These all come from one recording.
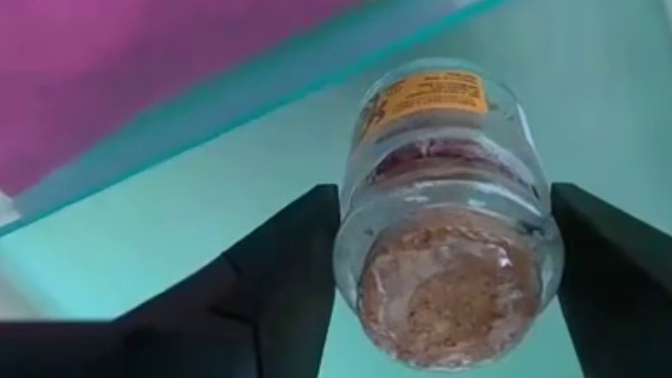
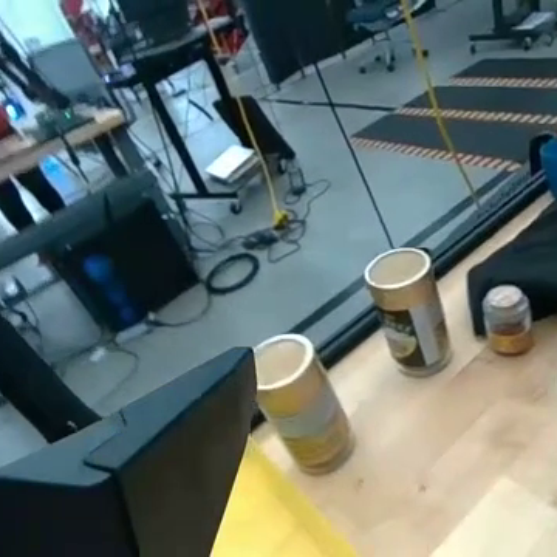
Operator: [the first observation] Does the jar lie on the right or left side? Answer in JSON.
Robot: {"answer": "right"}
